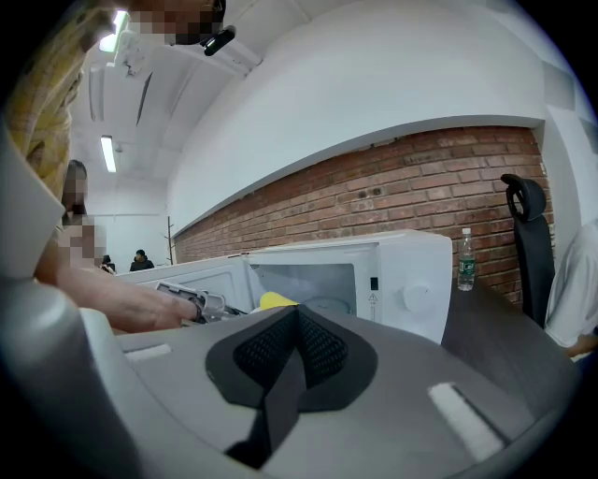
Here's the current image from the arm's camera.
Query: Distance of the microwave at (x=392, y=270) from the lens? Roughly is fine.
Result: The depth is 171 mm.
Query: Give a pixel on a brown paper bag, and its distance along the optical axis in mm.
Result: This photo doesn't show any brown paper bag.
